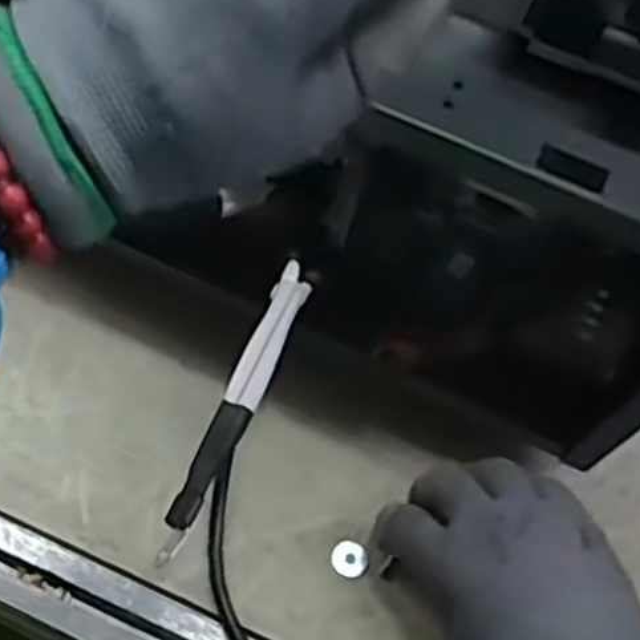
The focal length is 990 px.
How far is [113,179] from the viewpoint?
25.8cm

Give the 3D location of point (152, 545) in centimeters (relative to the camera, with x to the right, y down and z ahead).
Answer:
(-8.7, 11.7, 50.0)

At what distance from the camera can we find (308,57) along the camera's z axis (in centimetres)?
26.6

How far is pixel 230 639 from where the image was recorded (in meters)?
0.481

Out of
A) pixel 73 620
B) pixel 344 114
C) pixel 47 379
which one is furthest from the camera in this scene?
pixel 47 379

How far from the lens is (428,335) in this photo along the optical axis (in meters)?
0.538

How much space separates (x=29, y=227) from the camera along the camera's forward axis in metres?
0.259

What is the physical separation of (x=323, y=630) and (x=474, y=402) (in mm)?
142

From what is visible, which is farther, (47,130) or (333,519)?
(333,519)

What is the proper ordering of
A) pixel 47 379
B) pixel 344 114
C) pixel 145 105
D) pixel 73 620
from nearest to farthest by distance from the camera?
1. pixel 145 105
2. pixel 344 114
3. pixel 73 620
4. pixel 47 379

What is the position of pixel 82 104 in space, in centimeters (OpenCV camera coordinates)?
(-6.0, -5.4, 25.1)

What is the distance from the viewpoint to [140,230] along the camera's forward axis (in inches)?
21.38

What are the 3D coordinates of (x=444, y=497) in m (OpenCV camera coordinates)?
(0.057, 0.085, 0.480)

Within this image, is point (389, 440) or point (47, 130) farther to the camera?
point (389, 440)

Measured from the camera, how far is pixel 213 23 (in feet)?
0.788

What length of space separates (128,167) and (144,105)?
17 millimetres

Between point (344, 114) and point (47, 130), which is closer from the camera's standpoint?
point (47, 130)

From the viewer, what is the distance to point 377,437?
1.773ft

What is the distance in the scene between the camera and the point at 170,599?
0.493 meters

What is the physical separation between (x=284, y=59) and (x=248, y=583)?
12.53 inches

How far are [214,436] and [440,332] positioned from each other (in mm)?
171

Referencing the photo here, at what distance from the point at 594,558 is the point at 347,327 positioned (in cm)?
16.6

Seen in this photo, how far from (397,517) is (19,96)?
0.300 metres
